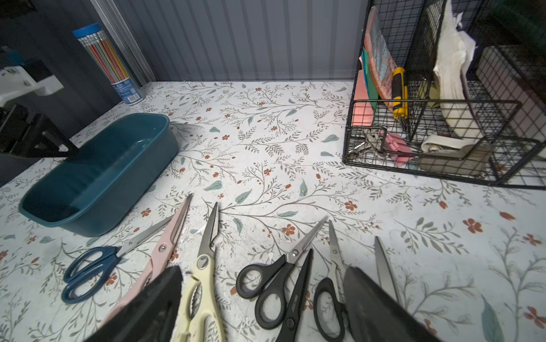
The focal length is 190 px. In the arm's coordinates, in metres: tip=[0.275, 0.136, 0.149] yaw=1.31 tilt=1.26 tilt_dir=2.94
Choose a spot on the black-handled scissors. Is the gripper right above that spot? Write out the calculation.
Black-handled scissors: at (279, 266)
Spot straight below the gripper: (290, 325)
Offset right in the picture ≈ -0.008 m
Offset up in the picture ≈ 0.052 m
Picture right, in the arm's axes = (cos(yaw), sin(yaw)) = (cos(1.31), sin(1.31)) = (0.258, 0.966)
Picture up, in the arm's axes = (-sin(yaw), cos(yaw)) = (-0.966, 0.258)
Move = offset right · picture right + offset up · picture up = -0.008 · (0.258, 0.966) + 0.052 · (-0.966, 0.258) = (-0.052, 0.006) m
Goal = tip + move = (0.275, 0.136) + (-0.052, 0.006) = (0.223, 0.142) m
Length of the move = √((-0.052)² + 0.006²) = 0.052 m
Lined up (within 0.02 m)? 0.052 ≥ 0.02, so no
